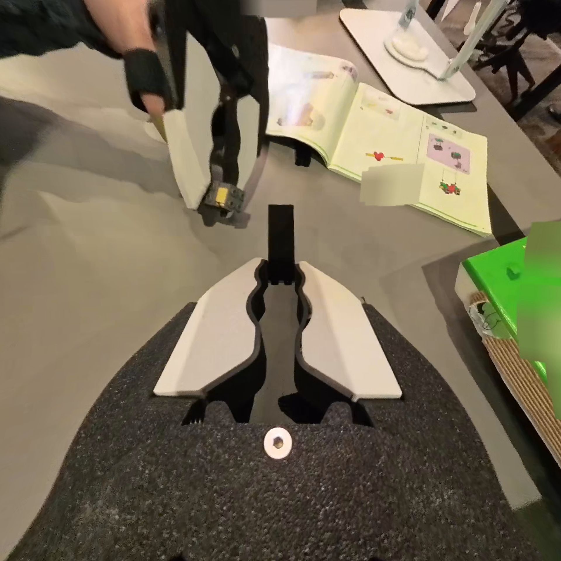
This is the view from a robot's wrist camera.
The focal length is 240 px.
Query: distance from camera to the spot at pixel (179, 7)?
Result: Roughly 12.3 cm from the viewpoint.
Query: From where the camera stands, is the spot at pixel (536, 82) or the spot at pixel (109, 253) closer?
Result: The spot at pixel (109, 253) is closer to the camera.
Query: Need to know the nearer one: the spot at pixel (139, 128) or the spot at pixel (29, 480).
Result: The spot at pixel (29, 480) is the nearer one.
Query: Which has more distance from the camera: the spot at pixel (93, 334) or the spot at pixel (431, 52)?
Result: The spot at pixel (431, 52).
Query: Estimate the distance that separates the spot at pixel (93, 334) and the spot at pixel (431, 52).
Result: About 61.4 cm.
